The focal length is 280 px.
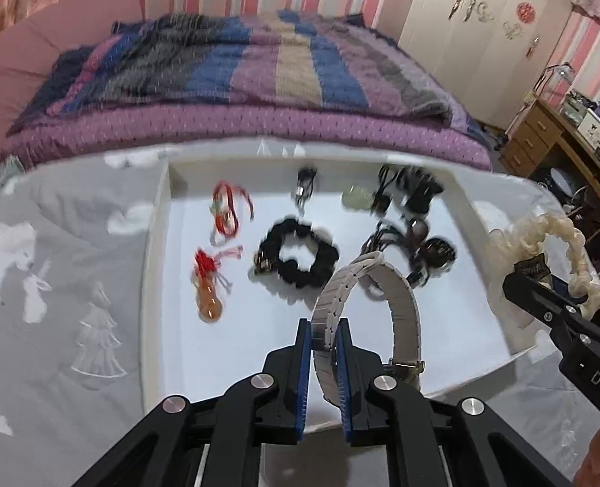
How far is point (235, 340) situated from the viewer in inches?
7.82

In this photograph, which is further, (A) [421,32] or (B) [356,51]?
(A) [421,32]

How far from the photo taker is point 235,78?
0.887m

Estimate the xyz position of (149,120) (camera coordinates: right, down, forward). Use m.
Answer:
(-0.511, -0.416, 0.798)

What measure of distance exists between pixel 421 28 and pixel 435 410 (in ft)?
8.013

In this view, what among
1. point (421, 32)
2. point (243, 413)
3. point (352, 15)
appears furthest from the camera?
point (352, 15)

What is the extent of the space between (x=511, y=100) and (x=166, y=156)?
3.112 meters

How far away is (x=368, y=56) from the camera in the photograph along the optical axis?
1.250 metres

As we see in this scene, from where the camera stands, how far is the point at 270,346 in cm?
20.0

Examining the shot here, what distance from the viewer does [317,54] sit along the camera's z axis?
1.153 meters

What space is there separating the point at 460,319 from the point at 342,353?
199 millimetres

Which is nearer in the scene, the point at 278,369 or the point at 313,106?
the point at 278,369

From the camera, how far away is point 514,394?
19.2 cm

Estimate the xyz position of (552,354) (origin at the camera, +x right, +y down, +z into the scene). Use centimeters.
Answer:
(30.0, 13.1, 22.0)

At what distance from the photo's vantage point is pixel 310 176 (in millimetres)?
285

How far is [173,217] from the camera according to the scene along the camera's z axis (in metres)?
0.251

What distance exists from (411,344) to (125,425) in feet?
0.661

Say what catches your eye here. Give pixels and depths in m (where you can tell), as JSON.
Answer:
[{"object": "metal watch", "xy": [404, 314], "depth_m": 0.140}, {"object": "grey printed cloth", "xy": [46, 333]}, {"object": "black scrunchie", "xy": [307, 257], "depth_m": 0.249}, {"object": "white tray", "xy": [153, 259], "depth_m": 0.199}]
